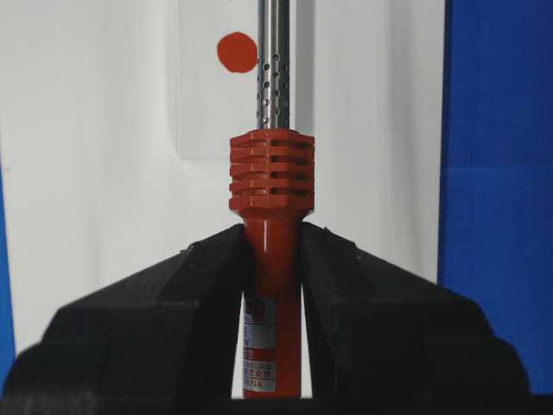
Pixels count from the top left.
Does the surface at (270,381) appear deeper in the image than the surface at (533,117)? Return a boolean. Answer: false
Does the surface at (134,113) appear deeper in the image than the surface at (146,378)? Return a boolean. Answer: true
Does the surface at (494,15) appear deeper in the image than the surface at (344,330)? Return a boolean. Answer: true
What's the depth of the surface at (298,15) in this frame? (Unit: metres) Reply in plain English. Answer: Relative to the camera, the surface at (298,15) sits at a depth of 0.275 m.
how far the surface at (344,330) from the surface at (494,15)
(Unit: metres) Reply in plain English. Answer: The Euclidean distance from the surface at (344,330) to the surface at (494,15) measures 0.270 m.
